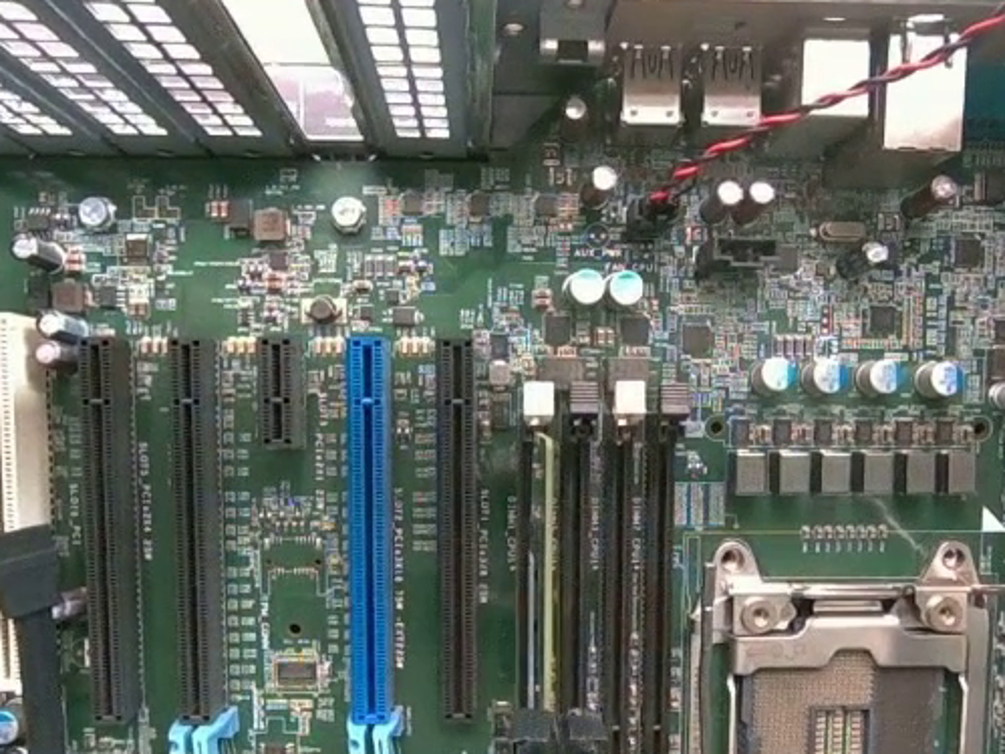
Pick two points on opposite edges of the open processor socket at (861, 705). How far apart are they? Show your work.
True span ≈ 6.7 cm
Edges: (730, 704), (988, 706)
Span in pixels = √((988 − 730)² + (706 − 704)²) = 258 px
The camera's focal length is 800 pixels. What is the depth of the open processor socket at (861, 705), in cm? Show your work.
Depth = focal length × true span / span in pixels = 800 × 6.7 / 258 = 20.8 cm
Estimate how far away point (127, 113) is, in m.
0.16
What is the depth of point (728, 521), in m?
0.20
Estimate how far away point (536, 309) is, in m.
0.19
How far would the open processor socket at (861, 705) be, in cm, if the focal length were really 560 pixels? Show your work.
Depth = focal length × true span / span in pixels = 560 × 6.7 / 258 = 14.5 cm
